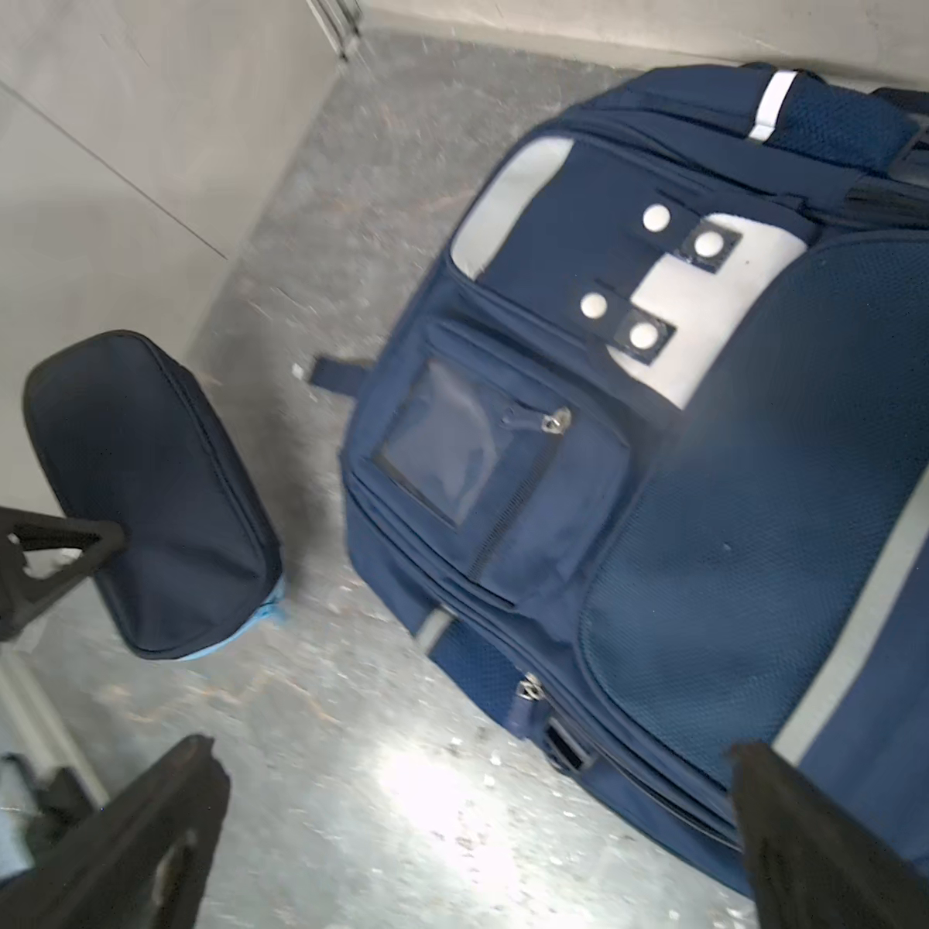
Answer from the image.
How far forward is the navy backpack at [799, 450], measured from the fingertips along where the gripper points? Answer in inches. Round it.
5 in
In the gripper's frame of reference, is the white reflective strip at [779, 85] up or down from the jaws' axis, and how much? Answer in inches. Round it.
5 in up
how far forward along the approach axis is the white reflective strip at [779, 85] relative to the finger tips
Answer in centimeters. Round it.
29 cm
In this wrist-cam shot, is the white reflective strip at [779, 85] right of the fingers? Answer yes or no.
Yes
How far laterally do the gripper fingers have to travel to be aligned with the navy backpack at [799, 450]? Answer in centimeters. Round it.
13 cm right
